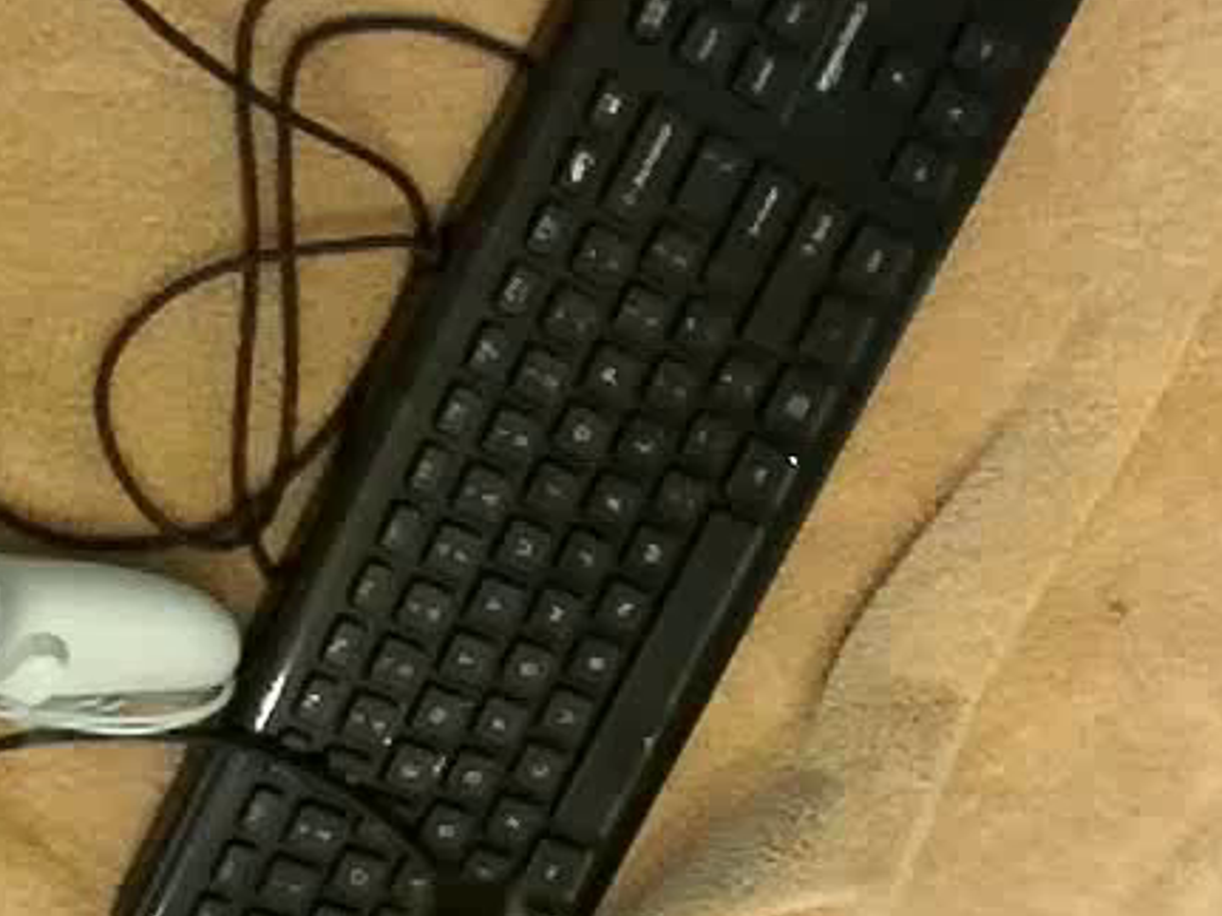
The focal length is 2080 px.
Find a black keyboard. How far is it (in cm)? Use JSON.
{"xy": [667, 358], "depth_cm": 60.9}
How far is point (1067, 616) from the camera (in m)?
0.71
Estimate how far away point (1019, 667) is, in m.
0.71
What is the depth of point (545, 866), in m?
0.67
